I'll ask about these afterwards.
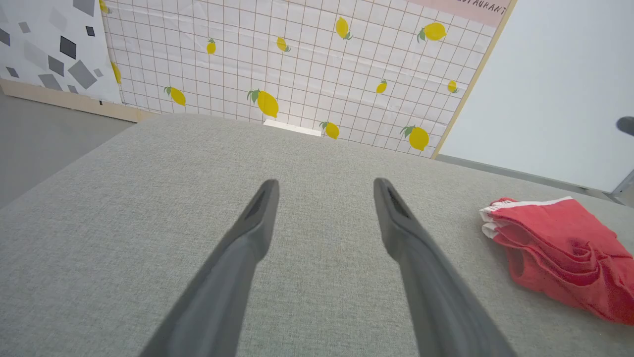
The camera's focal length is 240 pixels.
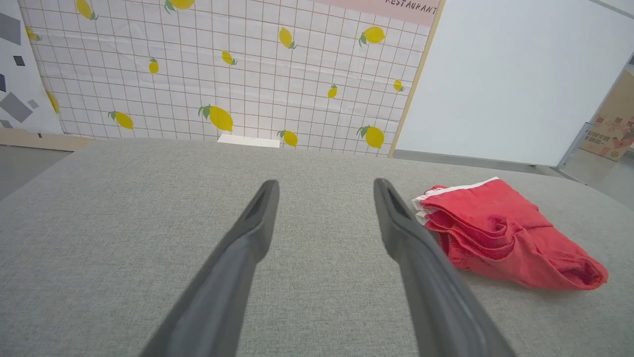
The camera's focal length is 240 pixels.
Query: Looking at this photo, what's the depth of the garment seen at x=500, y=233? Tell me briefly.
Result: Estimated at 219 millimeters.
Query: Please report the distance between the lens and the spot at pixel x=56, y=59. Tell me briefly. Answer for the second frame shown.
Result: Approximately 718 millimeters.
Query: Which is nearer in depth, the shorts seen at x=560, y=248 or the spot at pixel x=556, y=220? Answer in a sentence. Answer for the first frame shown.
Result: The closer one is the shorts seen at x=560, y=248.
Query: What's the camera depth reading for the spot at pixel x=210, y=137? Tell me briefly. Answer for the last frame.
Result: Maybe 905 millimeters.
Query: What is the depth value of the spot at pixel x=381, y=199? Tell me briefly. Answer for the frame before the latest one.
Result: About 101 millimeters from the camera.
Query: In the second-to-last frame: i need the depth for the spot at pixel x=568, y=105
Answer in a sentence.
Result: The depth is 962 millimeters.
